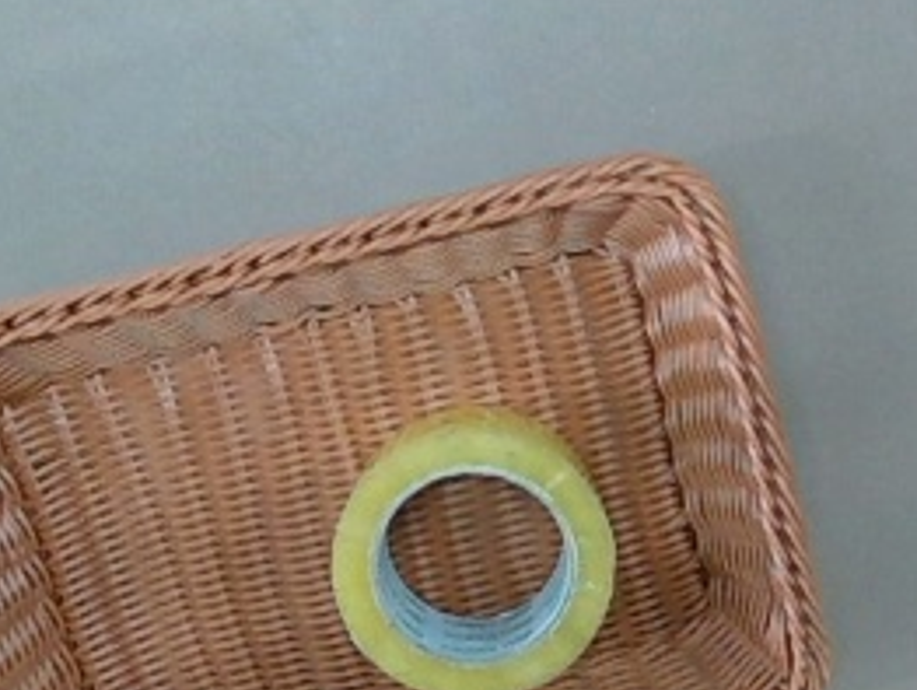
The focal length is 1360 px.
Tell me how wide the tape is.
(1) 3.0 in
(2) 1.4 in
(3) 4.4 in
(4) 2.1 in
Answer:
3
Quick one: depth of the tape?
(1) 116.2 in
(2) 38.0 in
(3) 21.7 in
(4) 66.4 in
Answer:
3
